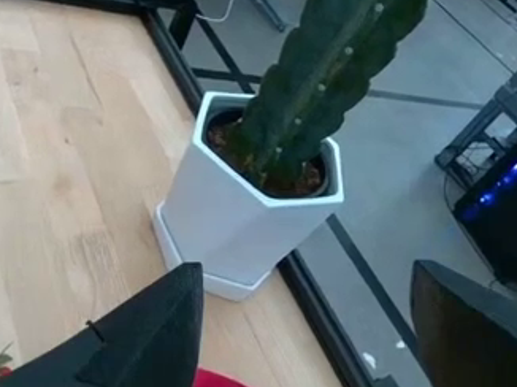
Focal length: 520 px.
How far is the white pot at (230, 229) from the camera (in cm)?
41.8
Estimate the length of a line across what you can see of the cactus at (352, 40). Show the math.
Actual span: about 6.6 cm
Opposite edges: (303, 10), (387, 61)
Apparent span = sqrt((387 - 303)^2 + (61 - 10)^2) = 98 px
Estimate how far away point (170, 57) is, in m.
0.686
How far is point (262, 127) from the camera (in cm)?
39.7
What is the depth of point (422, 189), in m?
2.634
